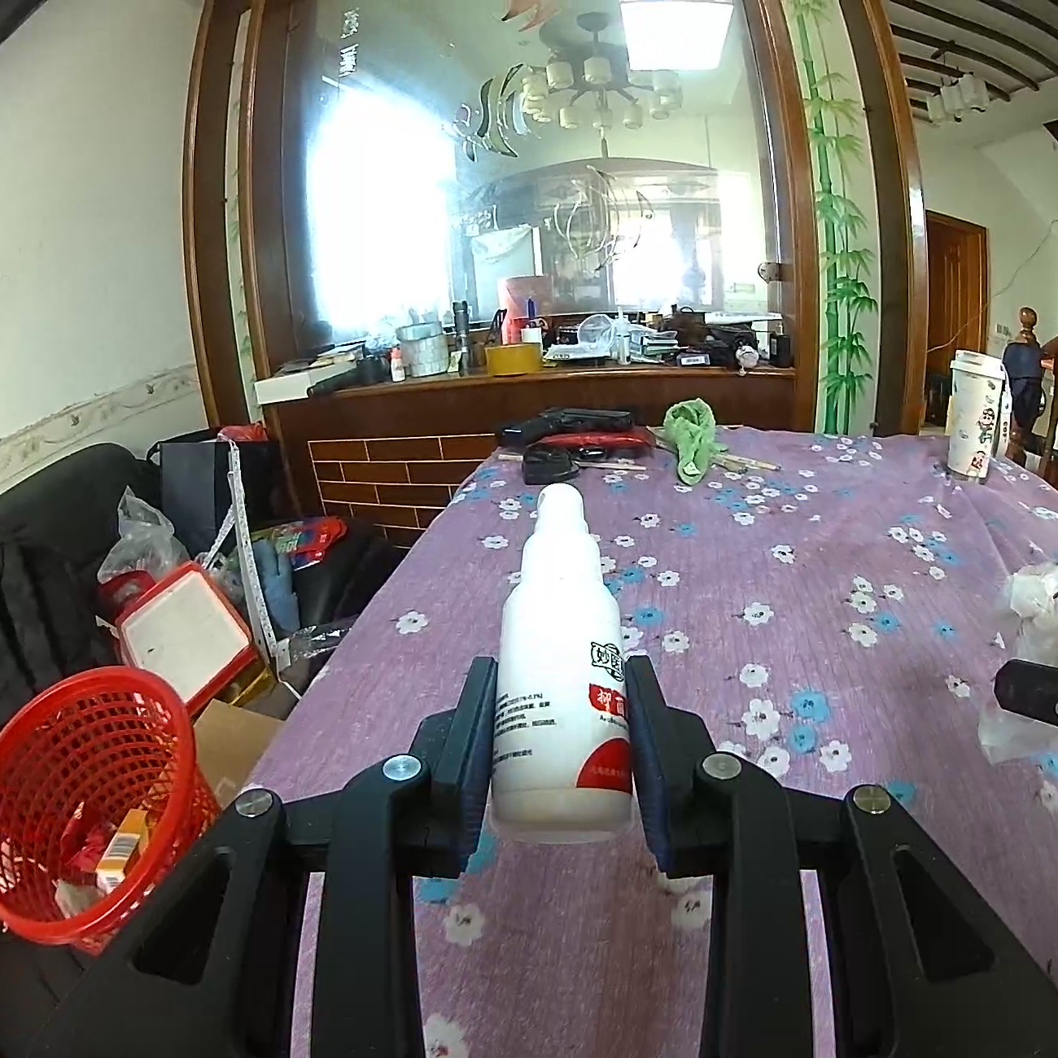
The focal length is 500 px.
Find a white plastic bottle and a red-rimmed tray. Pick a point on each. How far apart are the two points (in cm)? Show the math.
White plastic bottle: at (560, 652), depth ≈ 10.4 cm
Red-rimmed tray: at (181, 627), depth ≈ 64.9 cm
Offset in the image plane ≈ 64.5 cm
Depth offset = 64.9 - 10.4 = 54.5 cm
Distance = √(offset in the image plane² + depth offset²) = √(64.5² + 54.5²) = 84.4 cm
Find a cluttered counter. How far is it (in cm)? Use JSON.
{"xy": [565, 392], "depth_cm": 88.1}
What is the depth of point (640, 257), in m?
0.927
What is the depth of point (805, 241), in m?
0.729
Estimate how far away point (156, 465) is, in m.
0.907
